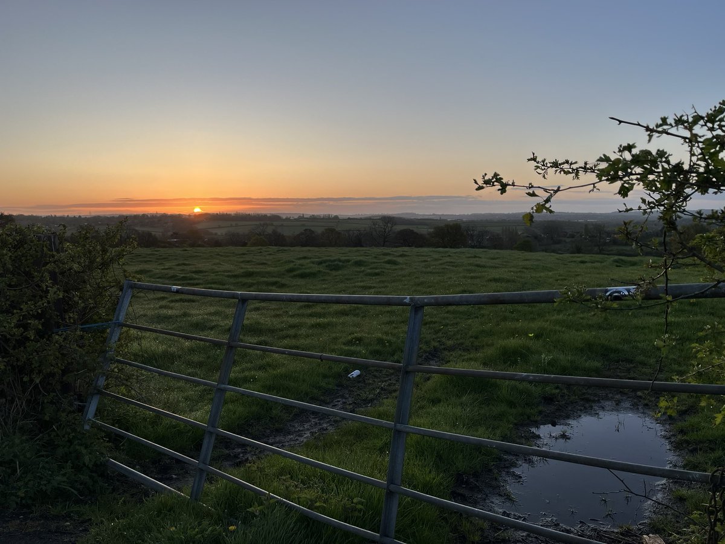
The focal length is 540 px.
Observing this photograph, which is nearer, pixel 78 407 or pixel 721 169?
pixel 721 169

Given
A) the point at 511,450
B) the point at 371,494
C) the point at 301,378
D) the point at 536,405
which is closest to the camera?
the point at 511,450

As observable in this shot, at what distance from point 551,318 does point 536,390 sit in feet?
14.1

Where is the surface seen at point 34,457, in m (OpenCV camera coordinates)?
(-2.73, 1.54, 4.50)

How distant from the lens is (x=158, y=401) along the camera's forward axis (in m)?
6.72

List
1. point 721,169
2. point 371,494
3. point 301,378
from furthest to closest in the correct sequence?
point 301,378 → point 371,494 → point 721,169

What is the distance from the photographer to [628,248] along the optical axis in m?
31.2

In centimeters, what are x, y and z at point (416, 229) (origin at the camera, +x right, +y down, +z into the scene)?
(446, -351, 4456)

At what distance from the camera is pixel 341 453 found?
17.1 ft

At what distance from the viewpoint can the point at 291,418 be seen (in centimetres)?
681

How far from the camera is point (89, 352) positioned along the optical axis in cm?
504

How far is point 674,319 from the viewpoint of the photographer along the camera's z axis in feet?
34.9

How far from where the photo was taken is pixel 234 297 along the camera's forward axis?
4055 millimetres

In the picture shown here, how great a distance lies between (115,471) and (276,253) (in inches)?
950

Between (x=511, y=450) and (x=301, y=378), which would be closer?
(x=511, y=450)

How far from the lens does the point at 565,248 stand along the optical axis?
36.3 m

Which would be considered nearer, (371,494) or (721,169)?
(721,169)

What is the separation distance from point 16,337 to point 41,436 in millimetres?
897

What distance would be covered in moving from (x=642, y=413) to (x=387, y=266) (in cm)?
1610

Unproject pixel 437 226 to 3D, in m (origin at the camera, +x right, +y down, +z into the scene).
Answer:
(5.81, -3.53, 41.81)

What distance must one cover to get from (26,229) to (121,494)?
2.57 meters

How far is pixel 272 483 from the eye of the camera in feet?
13.2

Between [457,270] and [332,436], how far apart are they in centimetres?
1507
